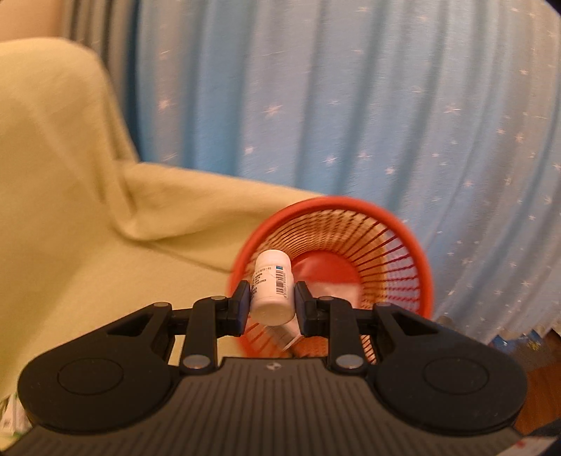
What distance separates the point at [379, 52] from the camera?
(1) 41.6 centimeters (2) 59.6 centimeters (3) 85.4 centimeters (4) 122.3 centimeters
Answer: (1)
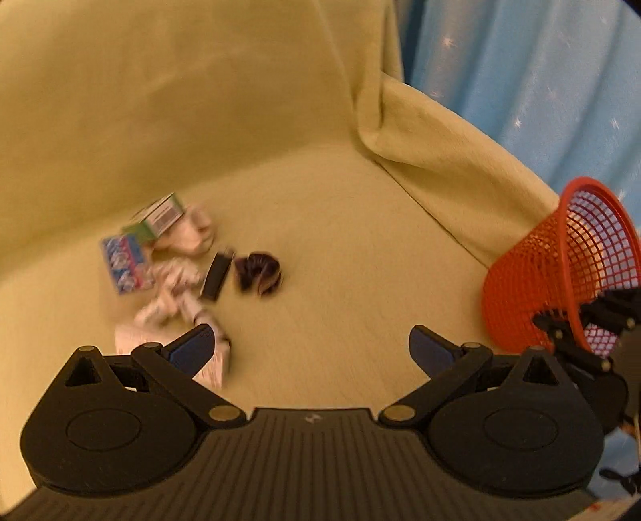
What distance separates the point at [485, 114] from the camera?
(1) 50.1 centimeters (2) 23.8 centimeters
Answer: (1)
